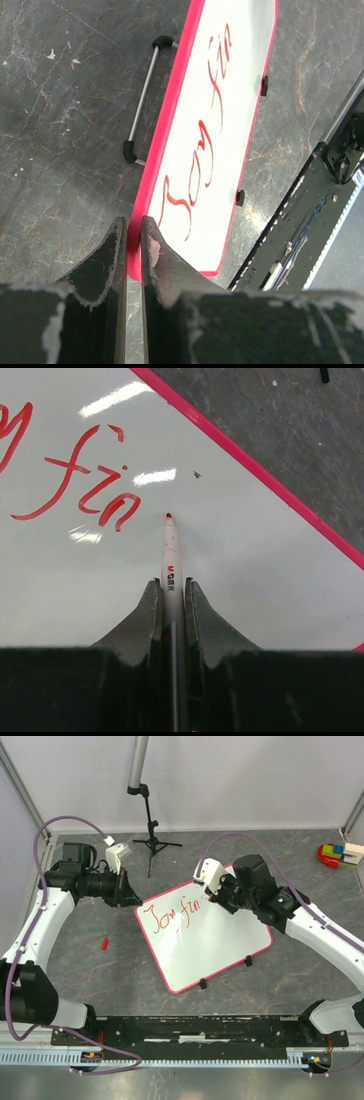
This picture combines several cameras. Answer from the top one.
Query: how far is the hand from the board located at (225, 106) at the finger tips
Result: 15.2 cm
